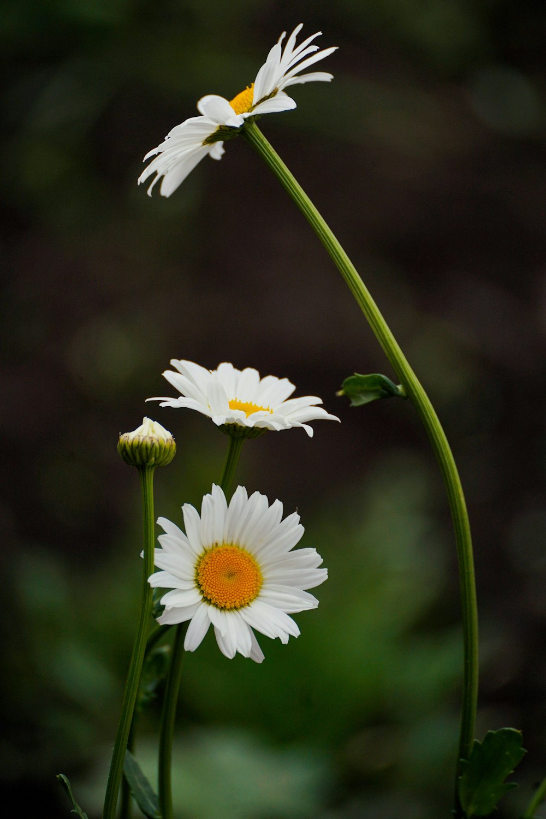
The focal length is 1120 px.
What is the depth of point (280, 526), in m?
0.32
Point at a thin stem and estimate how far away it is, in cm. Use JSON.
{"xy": [424, 413], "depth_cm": 33.8}
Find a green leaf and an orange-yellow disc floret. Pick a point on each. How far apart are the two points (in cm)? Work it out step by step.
Green leaf: pixel (488, 771), depth ≈ 34.0 cm
Orange-yellow disc floret: pixel (229, 576), depth ≈ 31.6 cm
Offset in the image plane ≈ 10.0 cm
Depth offset = 34.0 - 31.6 = 2.4 cm
Total distance = sqrt(offset in the image plane^2 + depth offset^2) = sqrt(10.0^2 + 2.4^2) = 10.3 cm
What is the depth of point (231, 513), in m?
0.32
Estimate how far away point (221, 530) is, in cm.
32.1
